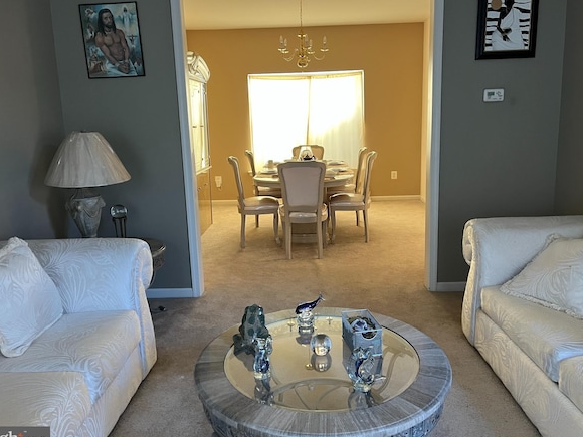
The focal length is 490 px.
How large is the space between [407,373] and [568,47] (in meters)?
2.59

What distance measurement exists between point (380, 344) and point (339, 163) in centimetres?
413

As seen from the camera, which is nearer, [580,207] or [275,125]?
[580,207]

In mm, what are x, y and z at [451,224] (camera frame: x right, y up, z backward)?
(1144, -42, -3483)

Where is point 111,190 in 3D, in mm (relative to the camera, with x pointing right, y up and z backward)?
(-1289, 202, -3495)

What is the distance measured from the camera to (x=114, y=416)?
2045 millimetres

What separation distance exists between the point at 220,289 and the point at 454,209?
1.83 m

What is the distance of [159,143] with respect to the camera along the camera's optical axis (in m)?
3.41

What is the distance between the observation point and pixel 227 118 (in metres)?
7.09

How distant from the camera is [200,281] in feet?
11.9

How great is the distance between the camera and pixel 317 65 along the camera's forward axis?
269 inches

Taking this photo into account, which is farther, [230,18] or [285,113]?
[285,113]

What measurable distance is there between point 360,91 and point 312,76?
0.74 meters

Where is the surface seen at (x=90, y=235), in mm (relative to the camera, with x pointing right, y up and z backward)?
(-1233, -104, -3013)

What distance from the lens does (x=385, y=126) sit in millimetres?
6998

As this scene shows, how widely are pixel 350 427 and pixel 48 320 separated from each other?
1396mm

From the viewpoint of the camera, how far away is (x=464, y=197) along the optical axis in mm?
3442

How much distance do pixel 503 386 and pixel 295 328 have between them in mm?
1064

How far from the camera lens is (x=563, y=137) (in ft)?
10.6

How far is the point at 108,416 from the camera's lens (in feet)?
6.50

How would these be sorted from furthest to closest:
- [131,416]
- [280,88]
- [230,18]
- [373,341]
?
[280,88]
[230,18]
[131,416]
[373,341]

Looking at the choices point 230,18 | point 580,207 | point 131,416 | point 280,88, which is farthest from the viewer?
point 280,88

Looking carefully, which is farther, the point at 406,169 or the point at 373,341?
the point at 406,169
